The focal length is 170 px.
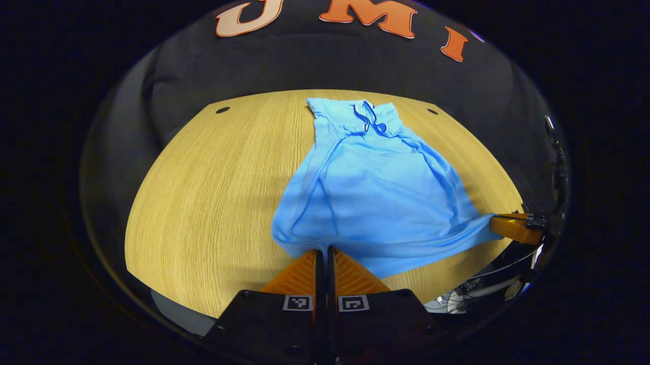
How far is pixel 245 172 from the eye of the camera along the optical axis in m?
0.260

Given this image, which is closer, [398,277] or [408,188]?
[398,277]

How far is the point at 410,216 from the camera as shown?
20.3cm

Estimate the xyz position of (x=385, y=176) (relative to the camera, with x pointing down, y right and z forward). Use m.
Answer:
(-0.018, 0.104, 0.254)

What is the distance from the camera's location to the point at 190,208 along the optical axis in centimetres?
20.5

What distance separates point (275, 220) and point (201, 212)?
13.4cm

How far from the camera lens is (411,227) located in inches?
7.62

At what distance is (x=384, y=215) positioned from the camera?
8.11 inches

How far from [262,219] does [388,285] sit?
19.1 cm

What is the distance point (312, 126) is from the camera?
35.8 cm

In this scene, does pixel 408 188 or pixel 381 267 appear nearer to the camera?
pixel 381 267

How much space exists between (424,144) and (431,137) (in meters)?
0.122

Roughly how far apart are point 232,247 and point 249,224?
43 mm

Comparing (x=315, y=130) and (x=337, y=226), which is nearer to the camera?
(x=337, y=226)

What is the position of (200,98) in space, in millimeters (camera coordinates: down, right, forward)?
(-429, -525, 442)

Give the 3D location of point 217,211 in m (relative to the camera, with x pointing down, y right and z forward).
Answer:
(0.044, -0.162, 0.209)

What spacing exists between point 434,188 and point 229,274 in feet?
1.147

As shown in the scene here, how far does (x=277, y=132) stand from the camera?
34.1 centimetres

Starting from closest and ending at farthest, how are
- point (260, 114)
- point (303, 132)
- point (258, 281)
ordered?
point (258, 281) → point (303, 132) → point (260, 114)

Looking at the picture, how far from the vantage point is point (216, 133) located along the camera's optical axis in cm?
34.7

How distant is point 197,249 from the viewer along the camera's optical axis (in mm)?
164

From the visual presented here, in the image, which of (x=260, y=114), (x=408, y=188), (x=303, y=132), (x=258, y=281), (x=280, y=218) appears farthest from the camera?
(x=260, y=114)

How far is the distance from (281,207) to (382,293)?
0.572ft
